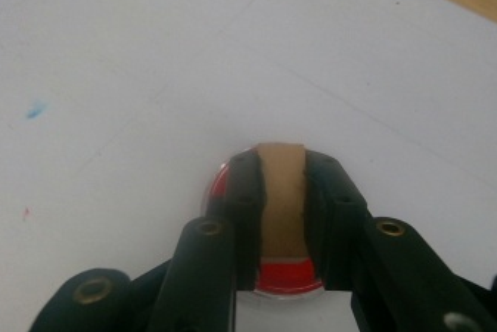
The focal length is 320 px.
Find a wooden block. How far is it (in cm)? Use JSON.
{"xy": [288, 188], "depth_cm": 9.6}
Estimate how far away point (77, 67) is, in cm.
19.7
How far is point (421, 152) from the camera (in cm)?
20.0
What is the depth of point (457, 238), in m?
0.180
